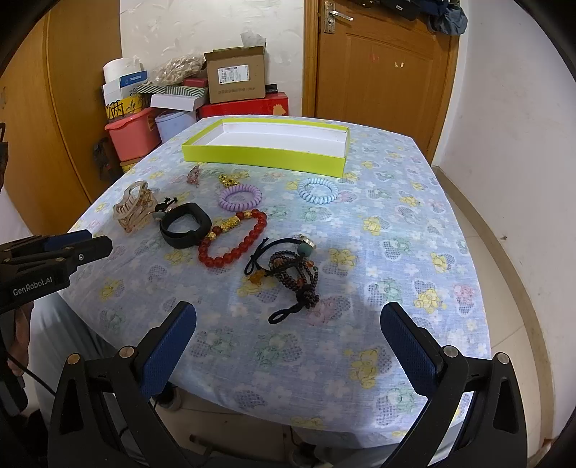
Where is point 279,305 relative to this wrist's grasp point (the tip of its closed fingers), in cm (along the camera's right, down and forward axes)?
(-0.6, 1.5, 4.6)

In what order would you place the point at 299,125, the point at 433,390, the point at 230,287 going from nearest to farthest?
the point at 433,390
the point at 230,287
the point at 299,125

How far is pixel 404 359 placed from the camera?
0.247ft

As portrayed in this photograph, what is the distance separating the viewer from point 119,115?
0.631 meters

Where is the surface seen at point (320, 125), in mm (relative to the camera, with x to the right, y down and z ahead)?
(66, -229, 390)

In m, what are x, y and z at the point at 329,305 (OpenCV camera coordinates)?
(0.036, 0.052, 0.174)

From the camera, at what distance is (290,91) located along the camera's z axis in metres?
0.922

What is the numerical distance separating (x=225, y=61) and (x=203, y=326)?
3.157 feet

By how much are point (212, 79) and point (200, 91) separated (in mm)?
81

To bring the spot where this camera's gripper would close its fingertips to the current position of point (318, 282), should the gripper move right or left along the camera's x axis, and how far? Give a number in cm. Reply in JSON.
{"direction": "right", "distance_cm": 2.6}

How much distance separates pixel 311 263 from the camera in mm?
197

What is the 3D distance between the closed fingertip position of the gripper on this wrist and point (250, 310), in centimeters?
5.6

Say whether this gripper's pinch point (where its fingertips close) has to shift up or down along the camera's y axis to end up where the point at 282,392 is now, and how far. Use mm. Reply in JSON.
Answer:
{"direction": "down", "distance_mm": 67}

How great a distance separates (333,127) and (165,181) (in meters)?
0.322

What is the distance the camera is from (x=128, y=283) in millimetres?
183

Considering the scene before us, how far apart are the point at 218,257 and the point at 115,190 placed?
291mm

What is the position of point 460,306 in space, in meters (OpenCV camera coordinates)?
(0.173, 0.064, 0.163)

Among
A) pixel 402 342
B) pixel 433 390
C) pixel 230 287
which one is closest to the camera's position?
pixel 433 390

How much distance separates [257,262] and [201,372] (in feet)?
0.362

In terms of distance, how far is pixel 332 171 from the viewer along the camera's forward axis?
0.988 feet

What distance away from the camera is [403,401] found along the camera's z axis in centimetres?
11.4

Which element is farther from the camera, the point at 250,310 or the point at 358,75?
the point at 358,75

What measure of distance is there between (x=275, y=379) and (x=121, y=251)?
0.731 feet

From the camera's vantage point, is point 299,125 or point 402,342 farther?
point 299,125

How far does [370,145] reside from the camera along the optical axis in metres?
0.400

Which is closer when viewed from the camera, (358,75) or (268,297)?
(268,297)

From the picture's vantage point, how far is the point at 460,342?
139mm
